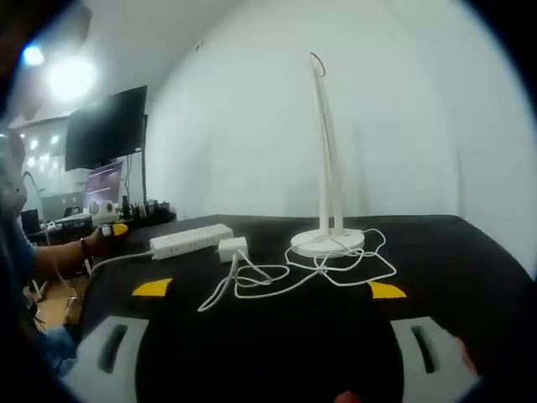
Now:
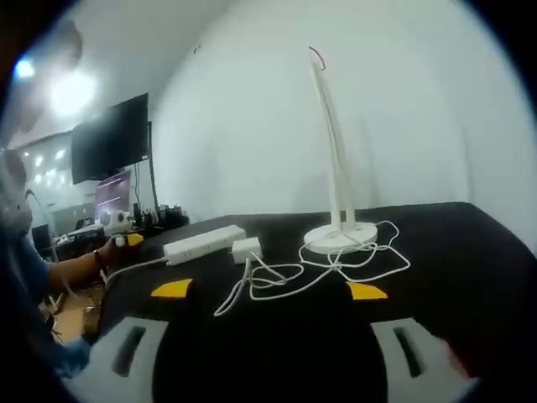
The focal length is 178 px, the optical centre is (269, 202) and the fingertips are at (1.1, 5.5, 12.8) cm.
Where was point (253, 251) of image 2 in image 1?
[241, 249]
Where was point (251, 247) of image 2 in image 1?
[238, 246]
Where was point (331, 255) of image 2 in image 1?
[317, 259]
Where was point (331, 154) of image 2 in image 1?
[323, 160]
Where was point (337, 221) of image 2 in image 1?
[325, 226]
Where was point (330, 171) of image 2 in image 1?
[321, 177]
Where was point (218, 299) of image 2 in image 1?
[203, 295]
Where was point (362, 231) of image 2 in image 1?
[349, 237]
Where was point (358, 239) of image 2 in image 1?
[345, 244]
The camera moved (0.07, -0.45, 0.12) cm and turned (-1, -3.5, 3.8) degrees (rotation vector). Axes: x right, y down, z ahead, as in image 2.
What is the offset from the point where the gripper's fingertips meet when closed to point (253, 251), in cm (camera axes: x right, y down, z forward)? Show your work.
In image 1: (241, 249)
Lens distortion: small
Without the rotation = (241, 249) rotated by (1, 3.5, -3.8) degrees = (255, 247)
Shift in y = 247 - 251 = -4 px, too small to triangulate
Depth by eye ≈ 29.8 cm
Right of the camera ≈ -2.8 cm
Down from the camera ≈ 8.3 cm
Offset = (right, down, depth) - fingertips = (-2.8, 8.3, 29.8) - (1.1, 5.5, 12.8) = (-3.9, 2.8, 17.0) cm
Between the fingers? no
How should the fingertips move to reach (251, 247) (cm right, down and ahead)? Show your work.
In image 1: (238, 246)
Lens distortion: small
Without the rotation = (238, 246) rotated by (1, 3.5, -3.8) degrees = (252, 244)
Shift in y = 244 - 247 = -3 px, too small to triangulate
Depth by eye ≈ 30.0 cm
Right of the camera ≈ -3.2 cm
Down from the camera ≈ 7.7 cm
Offset = (right, down, depth) - fingertips = (-3.2, 7.7, 30.0) - (1.1, 5.5, 12.8) = (-4.3, 2.2, 17.2) cm
Between the fingers? no
